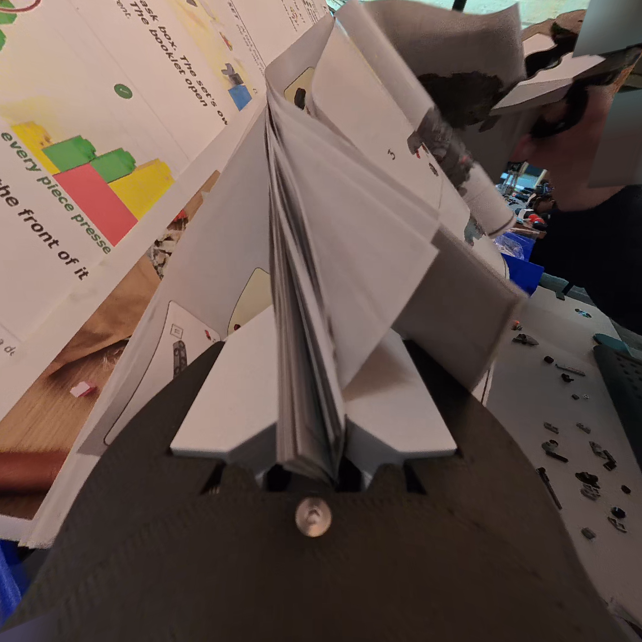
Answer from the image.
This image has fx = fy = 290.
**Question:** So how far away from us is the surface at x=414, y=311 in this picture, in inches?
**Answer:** About 3.4 inches.

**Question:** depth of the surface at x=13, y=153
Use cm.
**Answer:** About 9.6 centimeters.

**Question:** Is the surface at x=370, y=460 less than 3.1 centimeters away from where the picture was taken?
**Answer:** No

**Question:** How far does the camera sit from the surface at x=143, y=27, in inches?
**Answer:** That's 5.3 inches.

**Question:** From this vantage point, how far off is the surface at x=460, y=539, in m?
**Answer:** 0.048 meters or so.

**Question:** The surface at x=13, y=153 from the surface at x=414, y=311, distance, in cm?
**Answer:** ~14.3 centimeters

